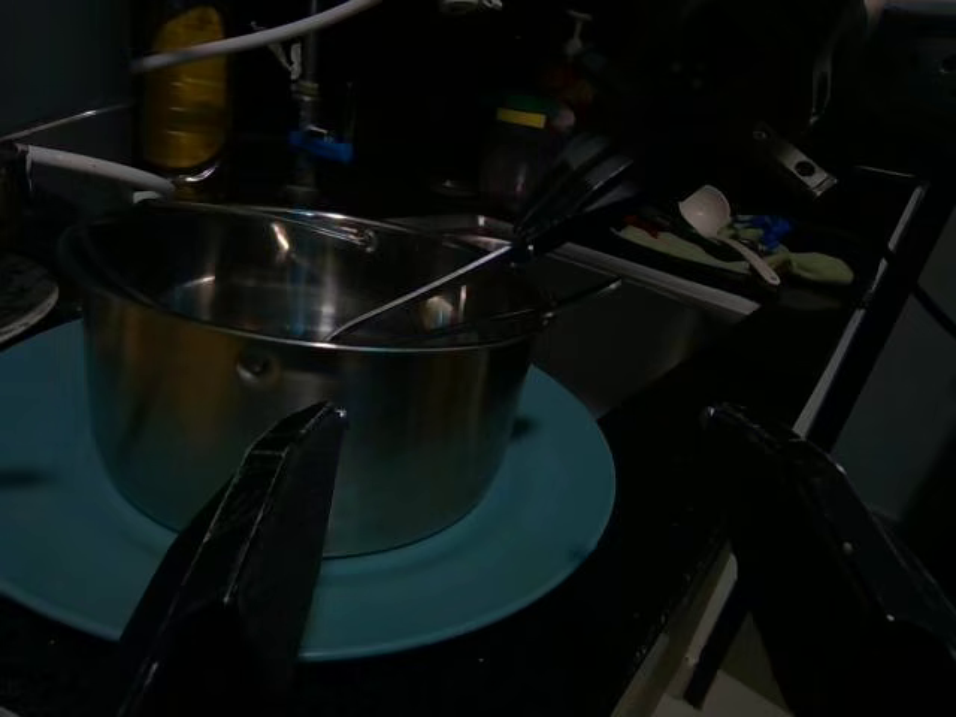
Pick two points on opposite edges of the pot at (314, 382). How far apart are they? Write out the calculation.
Real size ≈ 12.5 cm
Endpoints: (86, 342), (514, 417)
Size in the image = √((514 − 86)² + (417 − 342)²) = 435 px
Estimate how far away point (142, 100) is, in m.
0.505
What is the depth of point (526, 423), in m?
0.247
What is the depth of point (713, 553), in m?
0.215
